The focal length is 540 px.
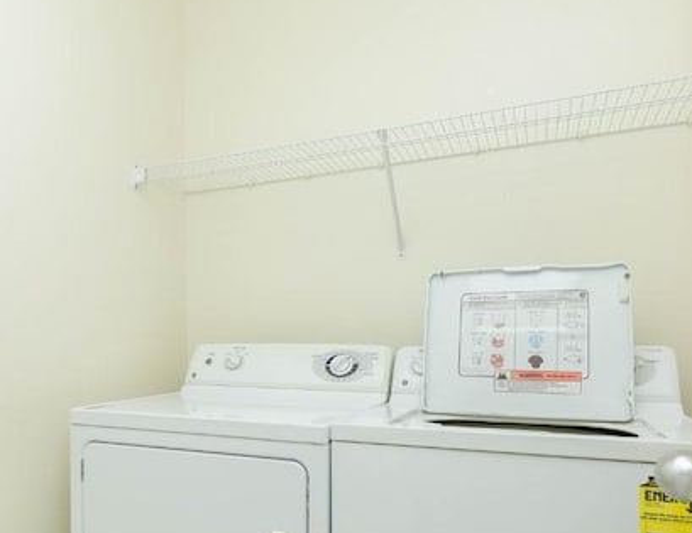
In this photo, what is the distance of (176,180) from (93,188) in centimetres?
40

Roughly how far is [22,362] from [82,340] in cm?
22

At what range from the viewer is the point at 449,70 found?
1887 millimetres

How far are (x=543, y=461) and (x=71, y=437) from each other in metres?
1.22

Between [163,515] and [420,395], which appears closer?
[163,515]

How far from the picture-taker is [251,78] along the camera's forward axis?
7.17ft

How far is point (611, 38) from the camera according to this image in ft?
5.61

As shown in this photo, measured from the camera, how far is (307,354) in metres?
1.75

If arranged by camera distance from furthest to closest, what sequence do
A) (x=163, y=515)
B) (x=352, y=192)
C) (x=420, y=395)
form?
(x=352, y=192) → (x=420, y=395) → (x=163, y=515)

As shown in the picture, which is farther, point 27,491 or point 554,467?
point 27,491

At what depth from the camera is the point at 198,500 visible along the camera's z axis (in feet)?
4.13

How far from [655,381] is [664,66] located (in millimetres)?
929

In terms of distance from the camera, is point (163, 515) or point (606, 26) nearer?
point (163, 515)

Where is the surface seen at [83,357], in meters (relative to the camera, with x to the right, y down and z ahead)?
(-0.85, 0.30, 1.70)

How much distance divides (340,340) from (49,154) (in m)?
1.11

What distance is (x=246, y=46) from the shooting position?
2212mm

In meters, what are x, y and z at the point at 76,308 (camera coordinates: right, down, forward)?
(-0.86, 0.14, 1.69)

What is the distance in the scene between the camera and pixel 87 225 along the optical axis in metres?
1.76

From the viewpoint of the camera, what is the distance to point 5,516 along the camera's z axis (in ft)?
4.65

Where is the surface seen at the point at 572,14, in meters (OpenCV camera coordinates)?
(0.71, -0.78, 1.76)

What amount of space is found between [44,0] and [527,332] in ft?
5.62

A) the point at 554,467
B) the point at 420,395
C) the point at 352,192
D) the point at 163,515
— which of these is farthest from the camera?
the point at 352,192

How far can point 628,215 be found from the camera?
1.66 m
